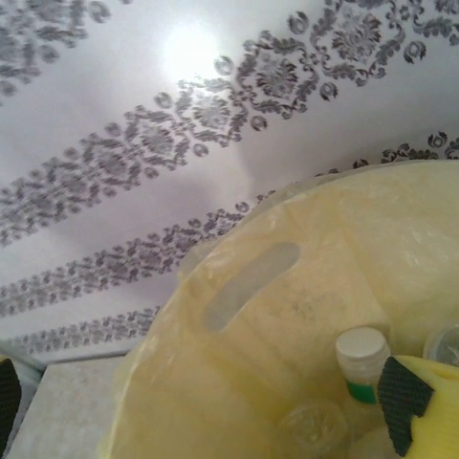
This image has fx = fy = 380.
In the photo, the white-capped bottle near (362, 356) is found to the right of the gripper.
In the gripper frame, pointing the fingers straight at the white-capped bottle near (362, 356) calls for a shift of 132 mm to the right and 146 mm down.
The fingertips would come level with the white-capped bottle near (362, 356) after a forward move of 158 mm.
